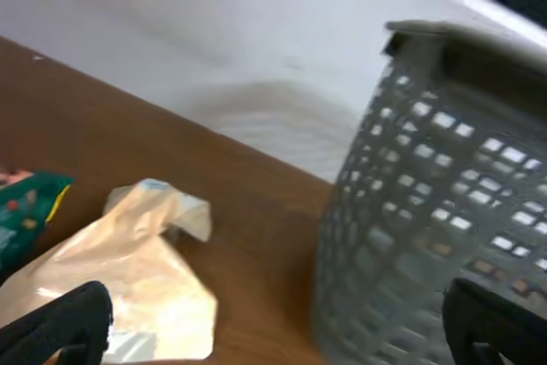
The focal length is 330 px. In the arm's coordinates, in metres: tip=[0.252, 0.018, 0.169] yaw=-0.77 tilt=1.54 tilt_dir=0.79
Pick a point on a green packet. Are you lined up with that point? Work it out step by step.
Green packet: at (11, 197)
Going straight down, the gripper lands: below the picture
Error right in the picture ≈ -0.163 m
Error up in the picture ≈ 0.135 m
Picture right, in the arm's axes = (cos(yaw), sin(yaw)) = (cos(-0.77), sin(-0.77)) = (0.718, -0.696)
Picture up, in the arm's axes = (-sin(yaw), cos(yaw)) = (0.696, 0.718)
Move = error right × picture right + error up × picture up = -0.163 × (0.718, -0.696) + 0.135 × (0.696, 0.718) = (-0.023, 0.210) m
Target = tip + move = (0.252, 0.018) + (-0.023, 0.210) = (0.229, 0.228) m
Length of the move = √((-0.023)² + 0.210²) = 0.211 m
Lined up (within 0.02 m)? 0.211 ≥ 0.02, so no
